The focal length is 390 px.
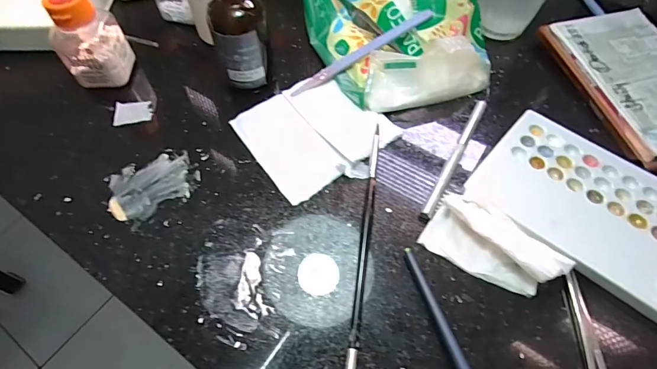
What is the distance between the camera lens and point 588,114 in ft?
1.012

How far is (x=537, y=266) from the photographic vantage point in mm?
225

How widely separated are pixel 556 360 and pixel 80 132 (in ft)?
1.184

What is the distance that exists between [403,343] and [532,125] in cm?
18.8

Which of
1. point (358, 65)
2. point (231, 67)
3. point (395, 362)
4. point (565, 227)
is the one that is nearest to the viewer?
point (395, 362)

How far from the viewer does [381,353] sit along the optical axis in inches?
8.60

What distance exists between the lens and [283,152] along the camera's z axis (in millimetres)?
291

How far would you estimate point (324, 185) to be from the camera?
0.277 m

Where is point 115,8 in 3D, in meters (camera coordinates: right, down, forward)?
(-0.220, -0.182, 0.400)

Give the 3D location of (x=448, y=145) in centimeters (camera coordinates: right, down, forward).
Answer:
(9.1, -3.0, 29.3)

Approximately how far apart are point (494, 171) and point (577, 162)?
61mm

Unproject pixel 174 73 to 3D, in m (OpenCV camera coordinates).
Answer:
(-0.138, -0.099, 0.345)

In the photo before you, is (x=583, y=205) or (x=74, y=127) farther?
(x=74, y=127)

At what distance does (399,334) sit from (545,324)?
0.283 ft

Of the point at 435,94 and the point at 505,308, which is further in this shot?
the point at 435,94

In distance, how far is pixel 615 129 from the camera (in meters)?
0.293

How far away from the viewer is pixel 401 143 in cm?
29.6

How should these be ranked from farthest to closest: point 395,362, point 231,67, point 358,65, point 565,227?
point 358,65 > point 231,67 > point 565,227 > point 395,362

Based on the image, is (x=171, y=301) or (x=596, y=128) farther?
(x=596, y=128)

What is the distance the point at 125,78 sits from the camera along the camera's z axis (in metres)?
0.327

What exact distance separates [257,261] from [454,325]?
0.411 ft

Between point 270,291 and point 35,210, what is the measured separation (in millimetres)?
177

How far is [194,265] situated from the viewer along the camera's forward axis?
246 mm
